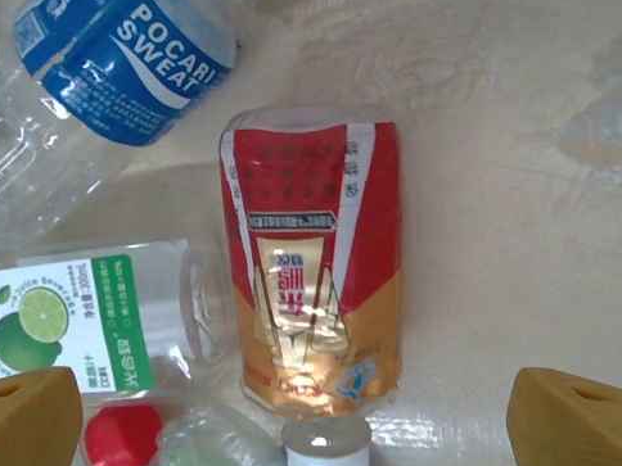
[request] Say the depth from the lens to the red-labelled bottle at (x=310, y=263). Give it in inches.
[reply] 5.9 in
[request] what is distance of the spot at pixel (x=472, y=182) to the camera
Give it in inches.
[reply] 7.6 in
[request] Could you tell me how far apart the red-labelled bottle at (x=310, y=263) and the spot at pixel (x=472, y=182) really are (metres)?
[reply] 0.080 m
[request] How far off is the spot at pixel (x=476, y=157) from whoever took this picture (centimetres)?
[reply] 19.2 cm
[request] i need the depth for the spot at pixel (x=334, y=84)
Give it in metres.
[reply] 0.199 m
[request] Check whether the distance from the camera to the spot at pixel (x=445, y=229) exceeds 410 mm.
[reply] no
